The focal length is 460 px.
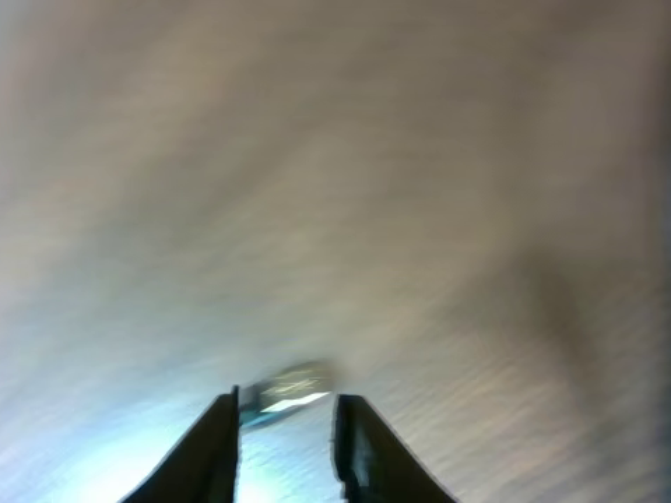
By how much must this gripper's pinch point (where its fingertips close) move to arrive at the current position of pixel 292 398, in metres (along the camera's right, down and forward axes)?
(-0.007, 0.020, 0.073)

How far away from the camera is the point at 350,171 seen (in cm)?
17.7

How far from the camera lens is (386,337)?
159 mm

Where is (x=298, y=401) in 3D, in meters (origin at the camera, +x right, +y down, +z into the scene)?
(-0.014, 0.055, 0.166)

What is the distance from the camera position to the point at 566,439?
0.436 feet

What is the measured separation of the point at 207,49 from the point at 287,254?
0.12 metres

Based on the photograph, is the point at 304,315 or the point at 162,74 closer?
the point at 304,315

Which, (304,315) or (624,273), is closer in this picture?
(624,273)

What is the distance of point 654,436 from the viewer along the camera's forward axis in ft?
0.41

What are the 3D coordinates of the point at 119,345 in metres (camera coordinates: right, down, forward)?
(-0.103, 0.045, 0.207)

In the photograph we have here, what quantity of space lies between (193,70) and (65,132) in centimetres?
10.0

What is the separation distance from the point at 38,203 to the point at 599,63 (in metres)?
0.28

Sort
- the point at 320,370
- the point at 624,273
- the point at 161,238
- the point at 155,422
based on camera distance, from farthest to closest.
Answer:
1. the point at 161,238
2. the point at 155,422
3. the point at 320,370
4. the point at 624,273

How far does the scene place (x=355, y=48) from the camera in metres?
0.19

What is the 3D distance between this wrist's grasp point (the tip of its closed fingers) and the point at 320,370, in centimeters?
7.1

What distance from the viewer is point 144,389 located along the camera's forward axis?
0.20 m

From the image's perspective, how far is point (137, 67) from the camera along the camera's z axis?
9.62 inches

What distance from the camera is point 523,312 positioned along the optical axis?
14.4 cm

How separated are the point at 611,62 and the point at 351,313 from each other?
116mm

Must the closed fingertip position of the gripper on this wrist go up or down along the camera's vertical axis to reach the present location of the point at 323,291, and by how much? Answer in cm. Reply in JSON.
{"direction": "up", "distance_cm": 2.0}

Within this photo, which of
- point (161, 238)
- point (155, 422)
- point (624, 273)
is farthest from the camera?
point (161, 238)

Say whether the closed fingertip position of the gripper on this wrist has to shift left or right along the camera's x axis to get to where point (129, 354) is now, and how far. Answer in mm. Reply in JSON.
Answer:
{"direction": "left", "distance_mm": 87}

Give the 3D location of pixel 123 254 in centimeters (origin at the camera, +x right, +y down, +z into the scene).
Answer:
(-10.6, 0.2, 21.8)

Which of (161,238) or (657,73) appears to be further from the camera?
(161,238)

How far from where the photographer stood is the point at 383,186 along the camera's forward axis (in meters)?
0.17
